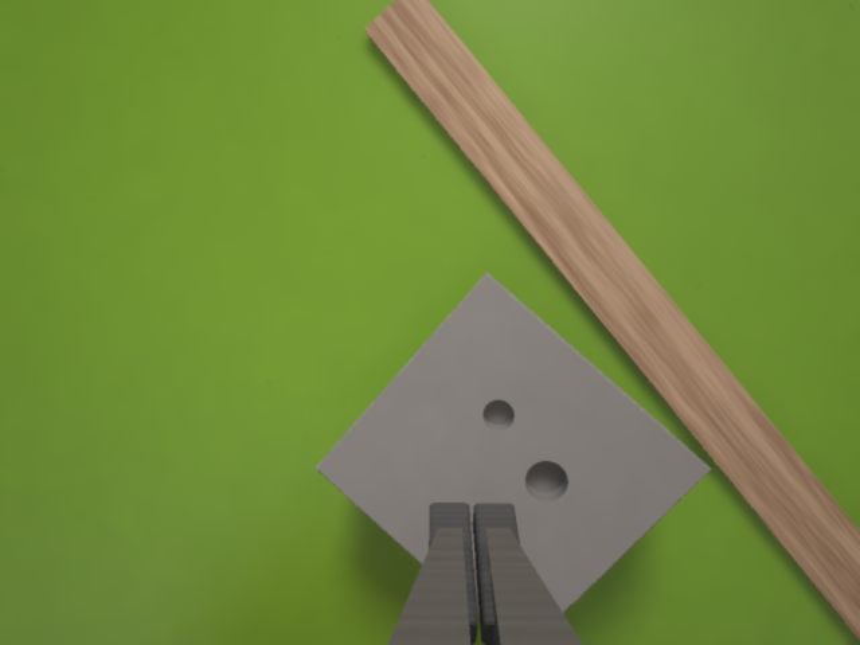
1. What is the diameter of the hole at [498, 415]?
9 millimetres
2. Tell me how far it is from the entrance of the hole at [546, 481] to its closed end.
6 millimetres
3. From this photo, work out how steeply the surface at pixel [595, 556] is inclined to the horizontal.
0°
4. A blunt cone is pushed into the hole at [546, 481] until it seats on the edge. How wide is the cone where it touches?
12 millimetres
